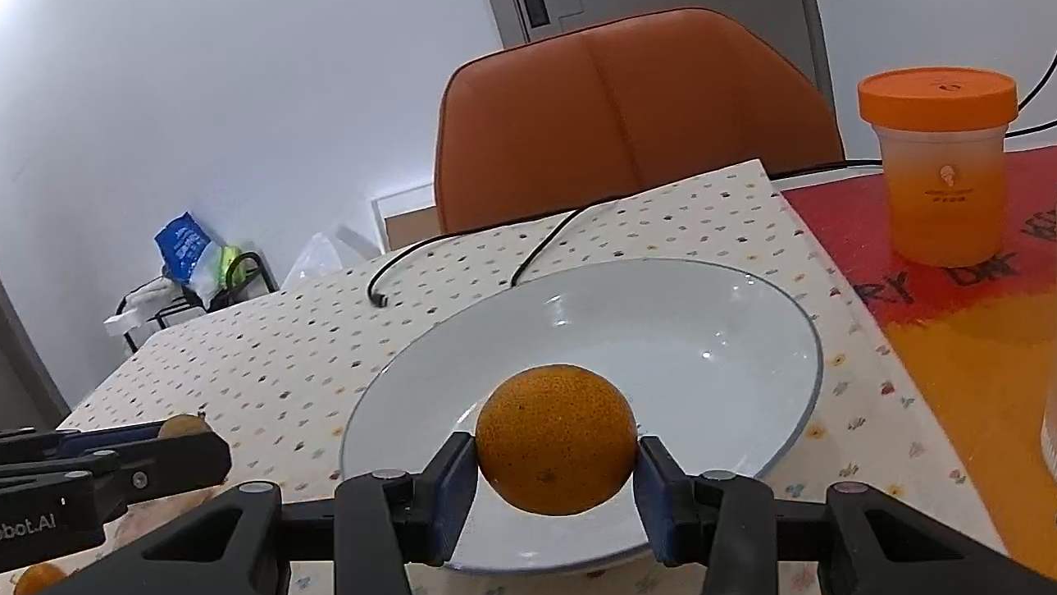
- In a per-half count of items, which half's total, left or right, does the white plate at x=716, y=360 not add to?
A. right B. left
- B
- Hit the white plate at x=716, y=360 sideways toward the farthest side edge of the frame. Which way is that, right or left?
A. left B. right
- A
